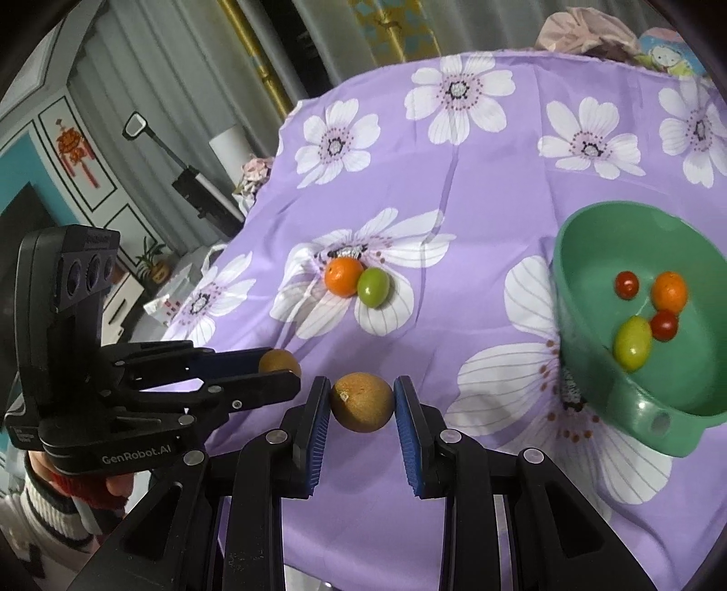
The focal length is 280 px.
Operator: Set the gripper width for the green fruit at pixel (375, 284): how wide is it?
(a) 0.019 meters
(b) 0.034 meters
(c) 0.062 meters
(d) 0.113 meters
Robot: (b) 0.034 meters
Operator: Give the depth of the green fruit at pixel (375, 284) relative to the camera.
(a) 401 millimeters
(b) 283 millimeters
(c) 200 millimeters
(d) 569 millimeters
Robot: (b) 283 millimeters
